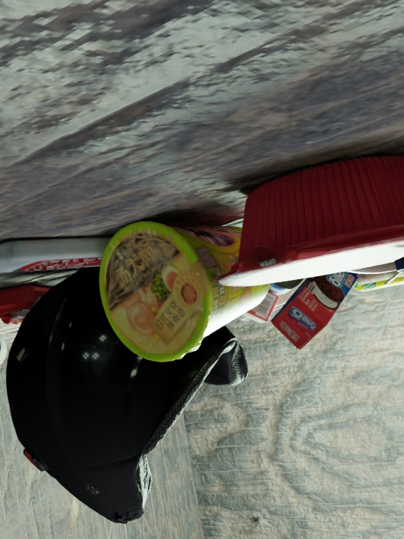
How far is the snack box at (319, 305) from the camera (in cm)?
94.8
